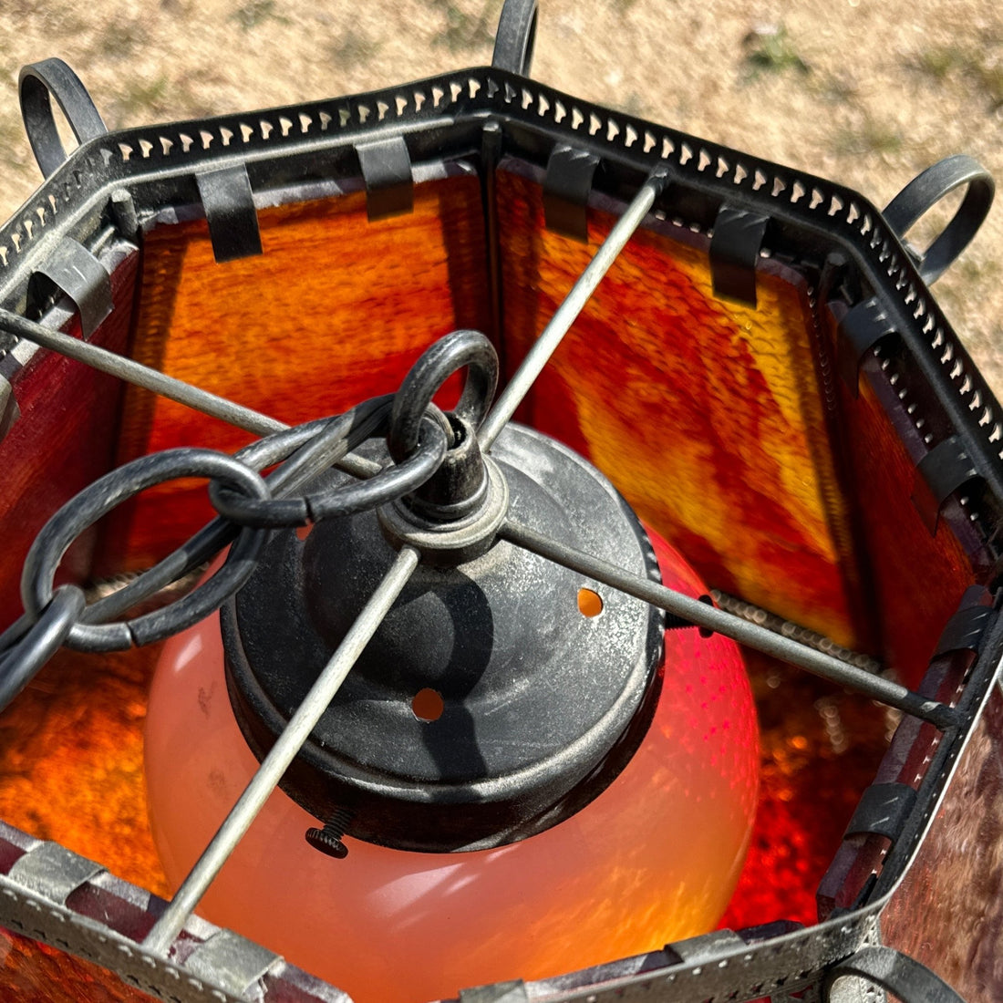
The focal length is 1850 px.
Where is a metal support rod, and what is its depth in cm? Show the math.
Pixel: (731, 628)
Endpoints: (502, 528), (952, 720)
Size in pixels = √((952 − 502)² + (720 − 528)²) = 489 px
True size ≈ 11.5 cm
Depth = focal length × true size ÷ size in pixels = 1850 × 11.5 ÷ 489 = 43.5 cm
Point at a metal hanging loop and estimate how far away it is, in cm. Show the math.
Pixel: (109, 501)
Endpoints: (27, 611), (262, 480)
Size in pixels = √((262 − 27)² + (611 − 480)²) = 269 px
True size ≈ 4.9 cm
Depth = focal length × true size ÷ size in pixels = 1850 × 4.9 ÷ 269 = 33.7 cm
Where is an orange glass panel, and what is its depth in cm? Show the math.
Pixel: (690, 408)
Endpoints: (501, 174), (863, 632)
Size in pixels = √((863 − 501)² + (632 − 174)²) = 584 px
True size ≈ 18.2 cm
Depth = focal length × true size ÷ size in pixels = 1850 × 18.2 ÷ 584 = 57.7 cm
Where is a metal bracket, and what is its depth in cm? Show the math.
Pixel: (41, 110)
Endpoints: (47, 59), (61, 164)
Size in pixels = √((61 − 47)² + (164 − 59)²) = 106 px
True size ≈ 3.0 cm
Depth = focal length × true size ÷ size in pixels = 1850 × 3.0 ÷ 106 = 52.4 cm
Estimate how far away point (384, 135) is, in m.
0.522
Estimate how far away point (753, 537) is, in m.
0.611
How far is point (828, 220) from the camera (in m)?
0.499
